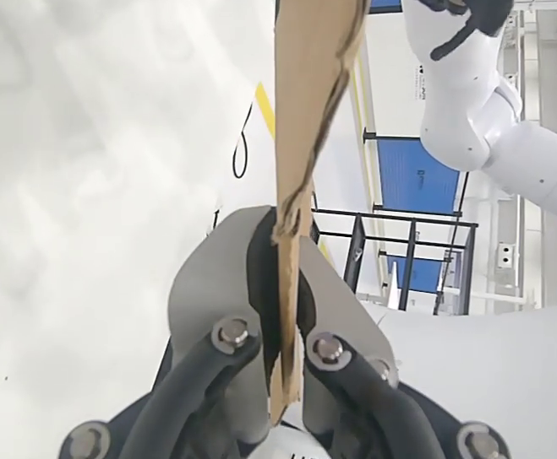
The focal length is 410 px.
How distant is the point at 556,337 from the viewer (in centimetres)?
39.9

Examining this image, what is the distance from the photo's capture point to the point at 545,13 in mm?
5265

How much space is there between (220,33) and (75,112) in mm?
245

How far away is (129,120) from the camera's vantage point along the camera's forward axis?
1.148 ft

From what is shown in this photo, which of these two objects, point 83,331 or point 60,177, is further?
point 83,331

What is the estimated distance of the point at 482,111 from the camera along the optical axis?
18.44 inches

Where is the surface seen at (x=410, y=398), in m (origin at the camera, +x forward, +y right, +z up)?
(0.077, 0.026, -0.033)

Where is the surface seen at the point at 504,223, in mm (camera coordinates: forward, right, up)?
(4999, 2849, 82)

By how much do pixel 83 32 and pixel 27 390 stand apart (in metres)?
0.256

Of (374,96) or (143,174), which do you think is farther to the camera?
(374,96)

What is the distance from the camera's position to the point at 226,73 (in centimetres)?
50.3

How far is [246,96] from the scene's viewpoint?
22.19 inches

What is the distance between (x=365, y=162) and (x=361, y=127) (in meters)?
0.492

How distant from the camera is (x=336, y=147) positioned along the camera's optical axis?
3.331 meters

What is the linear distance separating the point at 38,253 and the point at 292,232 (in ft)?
0.812

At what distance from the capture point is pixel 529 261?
483.0 centimetres

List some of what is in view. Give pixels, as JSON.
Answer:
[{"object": "cardboard", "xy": [313, 44]}]

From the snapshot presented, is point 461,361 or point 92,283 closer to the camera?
point 92,283
